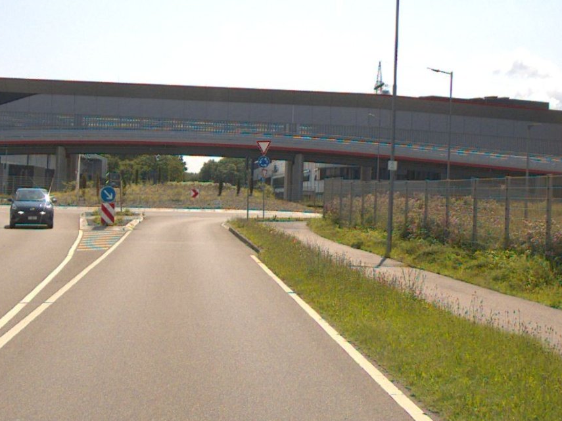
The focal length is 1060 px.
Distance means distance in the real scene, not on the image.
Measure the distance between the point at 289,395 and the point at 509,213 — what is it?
15.7 metres

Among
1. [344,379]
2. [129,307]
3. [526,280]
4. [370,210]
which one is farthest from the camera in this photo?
[370,210]

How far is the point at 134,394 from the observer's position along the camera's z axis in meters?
7.90

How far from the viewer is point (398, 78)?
30206mm

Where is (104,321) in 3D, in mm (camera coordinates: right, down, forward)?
(-2049, 1232, 12282)

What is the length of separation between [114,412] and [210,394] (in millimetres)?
969

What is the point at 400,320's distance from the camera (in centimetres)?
1189

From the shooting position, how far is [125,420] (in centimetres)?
699

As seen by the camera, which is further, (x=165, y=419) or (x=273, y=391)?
(x=273, y=391)

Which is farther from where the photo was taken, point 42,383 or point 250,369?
point 250,369

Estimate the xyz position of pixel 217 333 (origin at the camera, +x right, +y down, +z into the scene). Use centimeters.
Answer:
(-69, 126, 1135)

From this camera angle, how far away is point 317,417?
7.25m

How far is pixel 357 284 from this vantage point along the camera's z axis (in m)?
16.6

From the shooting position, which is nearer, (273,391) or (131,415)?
(131,415)

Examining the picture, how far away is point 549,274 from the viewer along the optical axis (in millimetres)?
18955

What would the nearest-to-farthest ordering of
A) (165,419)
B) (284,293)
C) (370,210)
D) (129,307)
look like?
1. (165,419)
2. (129,307)
3. (284,293)
4. (370,210)

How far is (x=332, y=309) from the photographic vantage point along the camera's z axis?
13.5 m

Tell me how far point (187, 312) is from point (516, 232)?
36.1ft

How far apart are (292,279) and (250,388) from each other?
387 inches

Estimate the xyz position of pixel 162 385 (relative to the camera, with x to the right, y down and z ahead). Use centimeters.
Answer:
(-93, 132, 835)

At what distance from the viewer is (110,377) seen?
8600 mm

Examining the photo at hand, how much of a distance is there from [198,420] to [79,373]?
220 centimetres

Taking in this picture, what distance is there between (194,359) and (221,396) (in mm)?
1658
